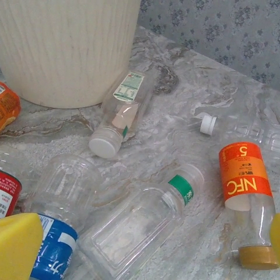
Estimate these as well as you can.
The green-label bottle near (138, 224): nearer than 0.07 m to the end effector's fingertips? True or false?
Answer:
false
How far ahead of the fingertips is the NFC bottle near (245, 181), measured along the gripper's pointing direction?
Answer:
0.160 m along the approach axis.
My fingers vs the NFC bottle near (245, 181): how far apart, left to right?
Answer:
Probably 0.110 m right.
